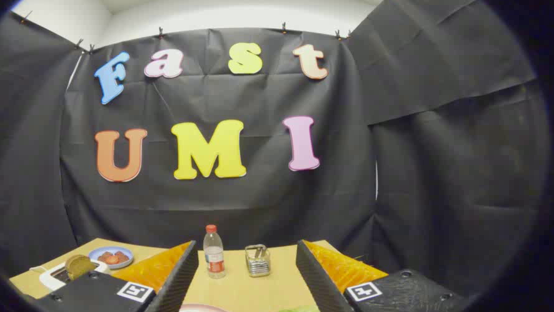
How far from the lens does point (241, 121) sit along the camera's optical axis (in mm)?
980

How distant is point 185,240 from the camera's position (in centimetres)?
84.5

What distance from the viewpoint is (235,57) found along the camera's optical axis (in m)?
0.988

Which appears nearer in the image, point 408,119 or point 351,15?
point 408,119

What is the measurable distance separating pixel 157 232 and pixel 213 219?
1.022ft

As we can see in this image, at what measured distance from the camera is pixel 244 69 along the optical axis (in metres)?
0.996

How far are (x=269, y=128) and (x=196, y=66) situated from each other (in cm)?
57.3

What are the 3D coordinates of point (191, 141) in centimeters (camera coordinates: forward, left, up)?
(91.5, 41.5, 8.1)

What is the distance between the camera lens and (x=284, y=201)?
99.1cm

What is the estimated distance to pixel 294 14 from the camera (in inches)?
43.49

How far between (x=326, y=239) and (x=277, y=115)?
2.698 feet

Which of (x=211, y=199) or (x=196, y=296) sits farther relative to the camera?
(x=211, y=199)

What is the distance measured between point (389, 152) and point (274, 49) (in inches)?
36.72

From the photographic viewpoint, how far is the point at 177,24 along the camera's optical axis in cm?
92.2

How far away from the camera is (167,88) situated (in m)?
0.893

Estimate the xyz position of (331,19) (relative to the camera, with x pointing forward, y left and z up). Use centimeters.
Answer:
(116.2, -46.4, 120.9)

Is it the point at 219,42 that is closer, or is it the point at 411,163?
the point at 411,163

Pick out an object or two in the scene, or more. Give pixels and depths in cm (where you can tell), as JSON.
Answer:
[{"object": "pale wooden table", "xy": [249, 294], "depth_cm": 46.3}, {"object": "brown bread slice", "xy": [79, 266]}]
